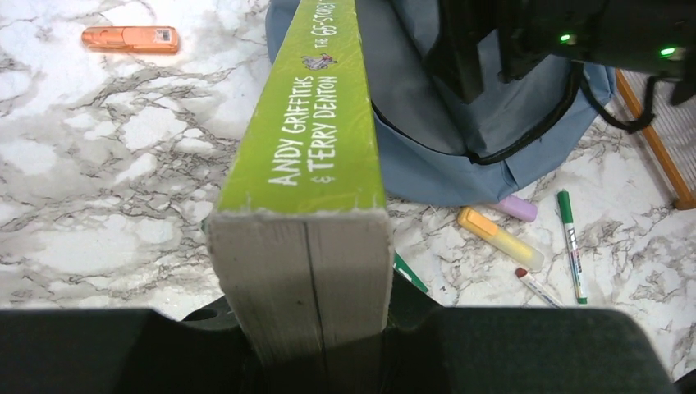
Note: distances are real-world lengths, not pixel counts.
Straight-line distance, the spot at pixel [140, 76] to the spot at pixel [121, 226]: 15.2 centimeters.
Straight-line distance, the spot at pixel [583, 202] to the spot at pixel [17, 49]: 65.8 centimeters.
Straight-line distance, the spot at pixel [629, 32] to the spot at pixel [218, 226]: 25.1 centimeters.
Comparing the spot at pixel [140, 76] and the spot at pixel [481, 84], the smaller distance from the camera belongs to the spot at pixel [481, 84].
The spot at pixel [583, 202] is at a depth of 47.5 centimeters.
